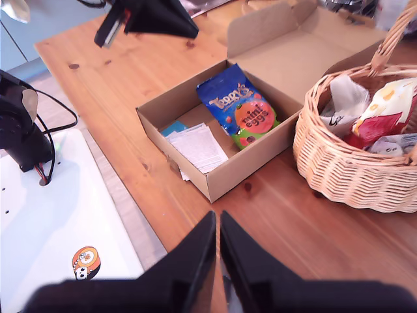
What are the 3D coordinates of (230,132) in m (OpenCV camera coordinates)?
(0.029, -0.043, 0.487)

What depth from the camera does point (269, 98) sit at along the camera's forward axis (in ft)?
1.702

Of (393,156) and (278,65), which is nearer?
(393,156)

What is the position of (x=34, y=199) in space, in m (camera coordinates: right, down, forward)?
(-0.291, 0.067, 0.484)

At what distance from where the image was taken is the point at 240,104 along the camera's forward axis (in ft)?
1.632

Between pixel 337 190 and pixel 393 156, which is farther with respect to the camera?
pixel 337 190

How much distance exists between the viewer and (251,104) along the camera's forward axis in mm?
498

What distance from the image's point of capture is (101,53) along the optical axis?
0.747 metres

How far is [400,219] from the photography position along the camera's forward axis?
39.5 cm

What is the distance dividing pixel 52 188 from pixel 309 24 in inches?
22.89

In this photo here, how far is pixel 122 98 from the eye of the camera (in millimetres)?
625

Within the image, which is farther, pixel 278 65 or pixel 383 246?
pixel 278 65

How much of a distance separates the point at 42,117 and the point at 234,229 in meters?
0.633

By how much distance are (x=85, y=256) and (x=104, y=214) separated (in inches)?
2.51

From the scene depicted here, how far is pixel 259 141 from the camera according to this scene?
412 mm

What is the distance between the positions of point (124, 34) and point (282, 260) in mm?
703

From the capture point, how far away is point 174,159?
47.2cm

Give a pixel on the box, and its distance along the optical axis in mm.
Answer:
[172, 153], 454 mm
